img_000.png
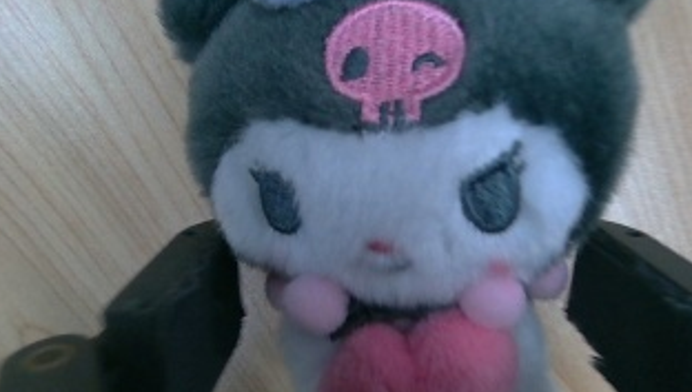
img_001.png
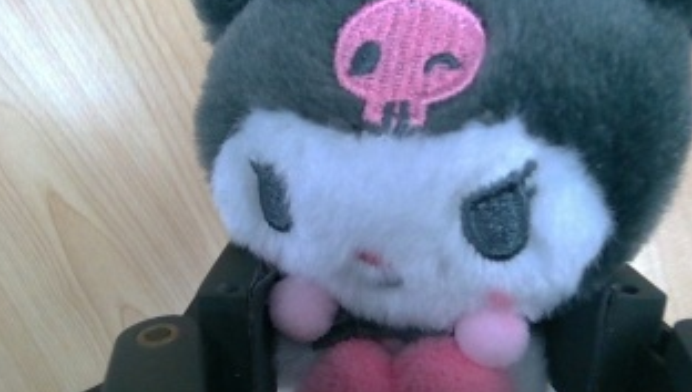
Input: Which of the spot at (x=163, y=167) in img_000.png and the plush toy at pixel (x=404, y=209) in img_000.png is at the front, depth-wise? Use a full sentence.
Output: Of the spot at (x=163, y=167) in img_000.png and the plush toy at pixel (x=404, y=209) in img_000.png, the camera is closer to the plush toy at pixel (x=404, y=209) in img_000.png.
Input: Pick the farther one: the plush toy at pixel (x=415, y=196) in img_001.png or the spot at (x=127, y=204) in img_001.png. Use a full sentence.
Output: Of the pair the plush toy at pixel (x=415, y=196) in img_001.png and the spot at (x=127, y=204) in img_001.png, the one farther out is the spot at (x=127, y=204) in img_001.png.
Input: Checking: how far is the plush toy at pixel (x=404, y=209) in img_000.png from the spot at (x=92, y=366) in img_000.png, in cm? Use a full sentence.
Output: Between the plush toy at pixel (x=404, y=209) in img_000.png and the spot at (x=92, y=366) in img_000.png, the distance is 4.4 cm.
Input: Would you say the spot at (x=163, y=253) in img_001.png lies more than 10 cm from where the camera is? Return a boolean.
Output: true
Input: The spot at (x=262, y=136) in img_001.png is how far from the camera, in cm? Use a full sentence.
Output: From where the picture was taken, the spot at (x=262, y=136) in img_001.png is about 6.9 cm away.
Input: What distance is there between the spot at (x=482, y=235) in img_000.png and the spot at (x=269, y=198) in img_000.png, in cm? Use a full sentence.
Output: The spot at (x=482, y=235) in img_000.png and the spot at (x=269, y=198) in img_000.png sit about 2.7 cm from each other.
